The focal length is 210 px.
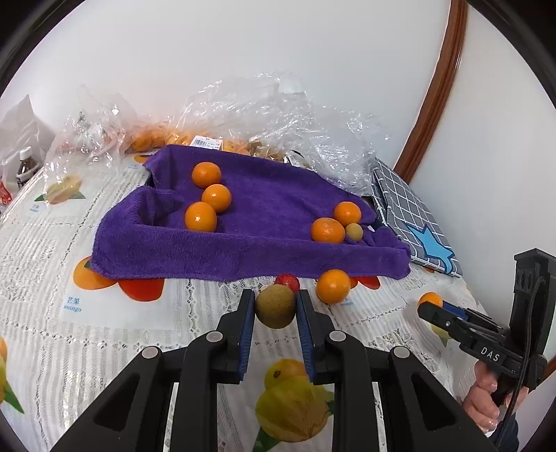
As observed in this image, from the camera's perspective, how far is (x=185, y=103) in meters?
0.336

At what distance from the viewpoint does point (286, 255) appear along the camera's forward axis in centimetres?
18.9

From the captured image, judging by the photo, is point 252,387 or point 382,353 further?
point 252,387

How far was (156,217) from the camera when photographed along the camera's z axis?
0.184m

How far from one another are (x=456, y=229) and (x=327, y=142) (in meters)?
0.485

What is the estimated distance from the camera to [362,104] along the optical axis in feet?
1.582

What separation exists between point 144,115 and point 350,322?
538 millimetres

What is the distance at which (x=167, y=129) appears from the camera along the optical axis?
1.107ft

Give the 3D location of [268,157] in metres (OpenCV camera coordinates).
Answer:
(-0.013, -0.159, 0.385)

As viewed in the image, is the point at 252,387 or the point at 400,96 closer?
the point at 252,387

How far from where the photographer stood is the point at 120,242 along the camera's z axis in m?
0.133

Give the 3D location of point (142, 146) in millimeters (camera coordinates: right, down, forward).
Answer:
(-240, -171, 308)

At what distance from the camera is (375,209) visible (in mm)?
420

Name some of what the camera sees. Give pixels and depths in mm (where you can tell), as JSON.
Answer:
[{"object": "small green fruit", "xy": [353, 231], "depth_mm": 281}, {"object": "red fruit", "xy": [287, 280]}, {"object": "purple towel", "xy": [264, 240], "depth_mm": 177}, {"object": "orange", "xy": [333, 285], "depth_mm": 183}, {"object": "bottle", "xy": [26, 167]}, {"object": "small green-brown fruit", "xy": [275, 306], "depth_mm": 113}]

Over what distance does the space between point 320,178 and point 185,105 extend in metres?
0.307

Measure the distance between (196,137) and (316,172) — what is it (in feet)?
0.769

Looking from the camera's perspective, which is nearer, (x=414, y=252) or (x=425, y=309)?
(x=425, y=309)

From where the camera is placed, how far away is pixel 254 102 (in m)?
0.383
